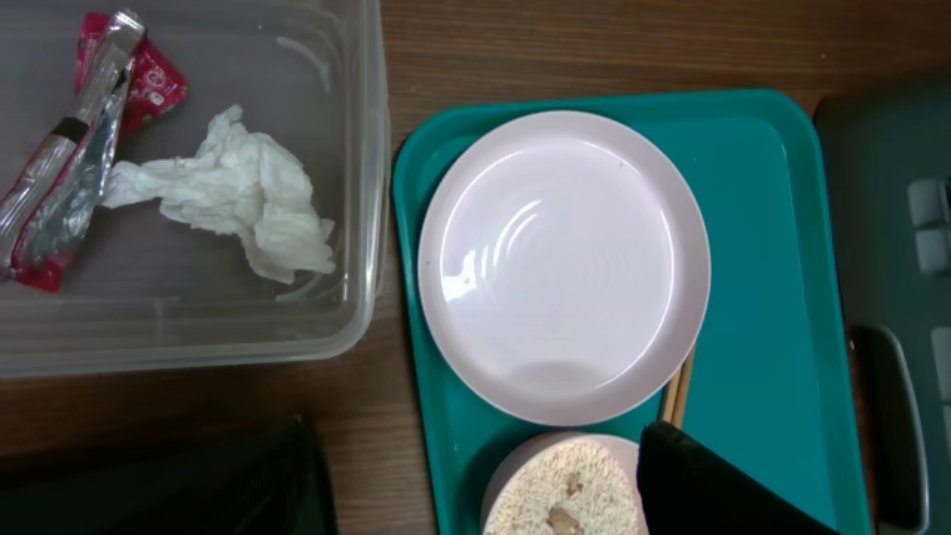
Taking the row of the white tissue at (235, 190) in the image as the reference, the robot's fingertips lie below it.
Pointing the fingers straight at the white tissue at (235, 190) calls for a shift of 11.3 cm to the left and 0.5 cm up.
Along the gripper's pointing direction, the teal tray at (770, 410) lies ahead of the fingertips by 19.2 cm.
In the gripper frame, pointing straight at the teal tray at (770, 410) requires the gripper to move down.
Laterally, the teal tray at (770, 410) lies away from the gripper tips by 21.0 cm to the right.
